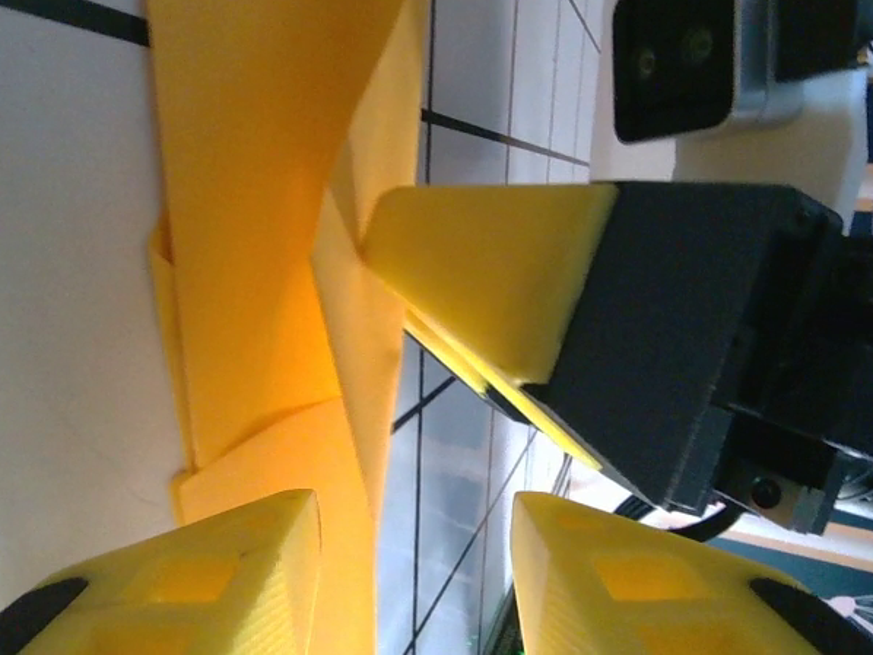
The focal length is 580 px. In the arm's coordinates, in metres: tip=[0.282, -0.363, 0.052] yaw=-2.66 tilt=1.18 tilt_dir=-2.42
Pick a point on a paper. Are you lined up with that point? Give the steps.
Paper: pixel (247, 248)
Spot straight below the gripper: (206, 466)
Gap right in the picture ≈ 0.015 m
Gap up in the picture ≈ 0.040 m
Picture right, in the arm's axes = (cos(yaw), sin(yaw)) = (cos(-2.66), sin(-2.66)) = (-0.886, -0.463)
Picture up, in the arm's axes = (-sin(yaw), cos(yaw)) = (0.463, -0.886)
Move = gap right × picture right + gap up × picture up = 0.015 × (-0.886, -0.463) + 0.040 × (0.463, -0.886) = (0.005, -0.042) m
New position = tip + move = (0.282, -0.363) + (0.005, -0.042) = (0.287, -0.405) m
Length of the move = √(0.005² + (-0.042)²) = 0.042 m
Lined up (within 0.02 m)? 0.042 ≥ 0.02, so no
